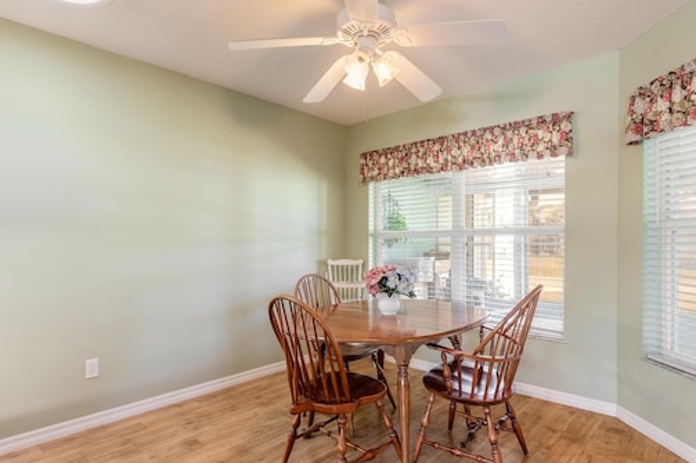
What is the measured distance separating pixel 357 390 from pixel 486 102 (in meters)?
2.59

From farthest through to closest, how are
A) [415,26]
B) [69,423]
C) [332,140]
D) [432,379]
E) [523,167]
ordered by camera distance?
1. [332,140]
2. [523,167]
3. [69,423]
4. [432,379]
5. [415,26]

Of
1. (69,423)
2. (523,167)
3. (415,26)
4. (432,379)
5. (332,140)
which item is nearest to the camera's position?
(415,26)

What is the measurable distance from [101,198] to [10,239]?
537mm

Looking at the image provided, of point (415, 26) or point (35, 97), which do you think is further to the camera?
point (35, 97)

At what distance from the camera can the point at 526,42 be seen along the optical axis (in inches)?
97.8

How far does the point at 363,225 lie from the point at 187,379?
224 centimetres

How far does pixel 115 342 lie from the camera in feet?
8.65

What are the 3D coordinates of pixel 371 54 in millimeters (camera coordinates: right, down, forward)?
(122, -885, 1920)

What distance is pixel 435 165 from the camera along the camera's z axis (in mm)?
3530

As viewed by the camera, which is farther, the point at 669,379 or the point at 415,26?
the point at 669,379

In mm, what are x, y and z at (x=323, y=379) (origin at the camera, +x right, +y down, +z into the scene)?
(-111, 684, 1729)

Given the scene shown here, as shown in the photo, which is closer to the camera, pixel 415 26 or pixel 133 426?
pixel 415 26

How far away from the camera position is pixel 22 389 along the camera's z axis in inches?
90.1

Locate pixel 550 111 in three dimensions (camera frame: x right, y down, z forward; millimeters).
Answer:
(1559, -923, 2889)

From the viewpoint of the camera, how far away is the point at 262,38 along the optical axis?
2.45 m

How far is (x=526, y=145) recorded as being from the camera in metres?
2.95

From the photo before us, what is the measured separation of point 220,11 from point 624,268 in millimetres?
3022

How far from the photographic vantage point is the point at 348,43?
190 centimetres

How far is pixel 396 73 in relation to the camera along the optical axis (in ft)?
6.77

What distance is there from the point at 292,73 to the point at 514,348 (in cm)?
247

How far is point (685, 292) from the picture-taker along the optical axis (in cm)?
215

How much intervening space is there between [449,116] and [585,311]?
2.00 metres
